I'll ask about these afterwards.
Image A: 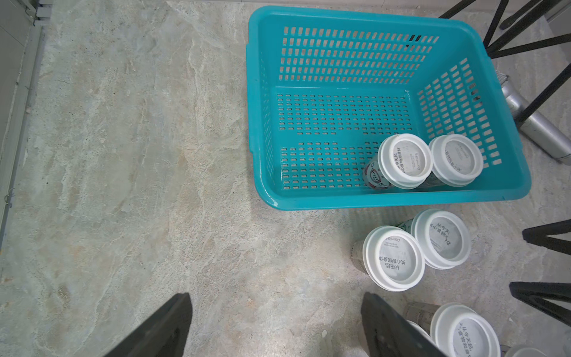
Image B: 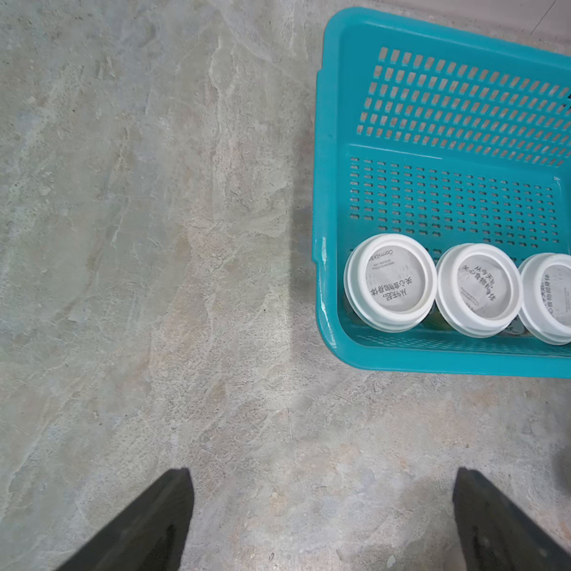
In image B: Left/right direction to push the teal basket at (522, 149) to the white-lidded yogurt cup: left.
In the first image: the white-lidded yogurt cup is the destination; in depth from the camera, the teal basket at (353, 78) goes closer
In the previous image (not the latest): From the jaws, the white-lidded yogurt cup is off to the right as seen in the photo.
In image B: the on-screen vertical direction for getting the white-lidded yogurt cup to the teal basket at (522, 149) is up
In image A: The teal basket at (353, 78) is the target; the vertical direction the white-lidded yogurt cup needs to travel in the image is up.
